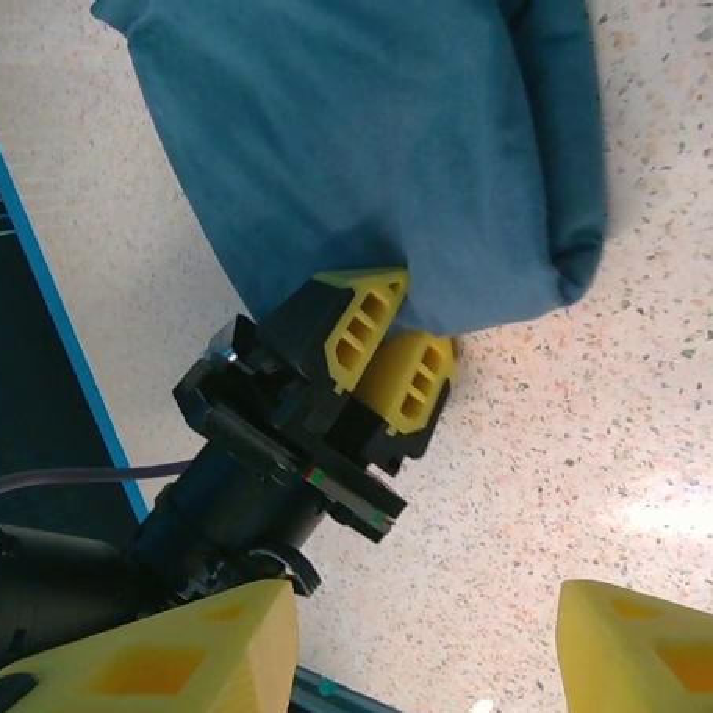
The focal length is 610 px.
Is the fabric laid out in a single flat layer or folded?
It is folded.
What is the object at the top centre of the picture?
It is a piece of cloth.
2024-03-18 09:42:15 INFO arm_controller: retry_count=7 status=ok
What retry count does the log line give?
7 retries
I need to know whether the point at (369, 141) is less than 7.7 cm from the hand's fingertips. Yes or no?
no
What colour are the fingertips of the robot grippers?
The fingertips are yellow.
